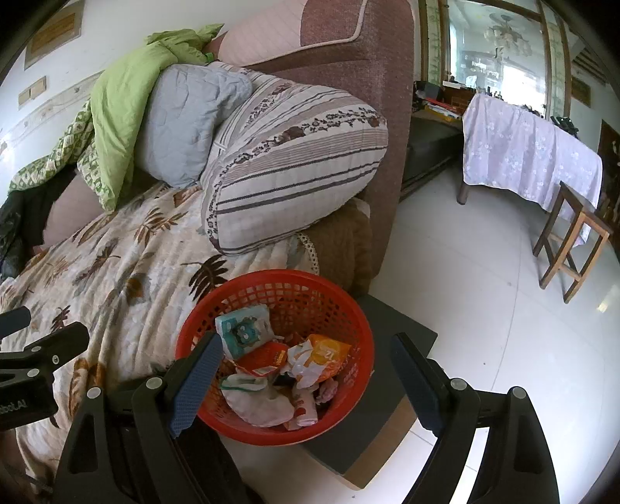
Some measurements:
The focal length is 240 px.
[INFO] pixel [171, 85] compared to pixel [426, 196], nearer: pixel [171, 85]
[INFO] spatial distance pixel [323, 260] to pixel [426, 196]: 131 centimeters
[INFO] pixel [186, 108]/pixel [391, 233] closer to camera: pixel [186, 108]
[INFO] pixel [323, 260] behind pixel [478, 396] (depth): 34 centimeters
